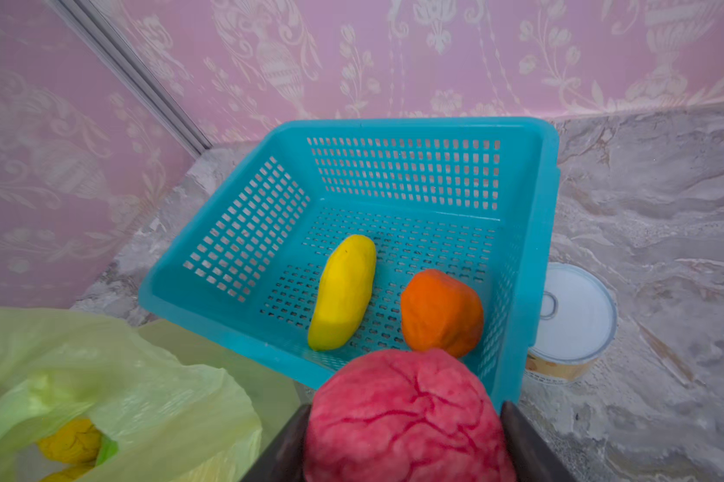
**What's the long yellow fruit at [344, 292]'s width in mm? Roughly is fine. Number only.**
53

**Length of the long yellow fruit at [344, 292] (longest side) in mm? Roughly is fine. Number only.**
115

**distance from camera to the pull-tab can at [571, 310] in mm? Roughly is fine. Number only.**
213

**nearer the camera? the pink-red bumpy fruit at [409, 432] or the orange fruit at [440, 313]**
pink-red bumpy fruit

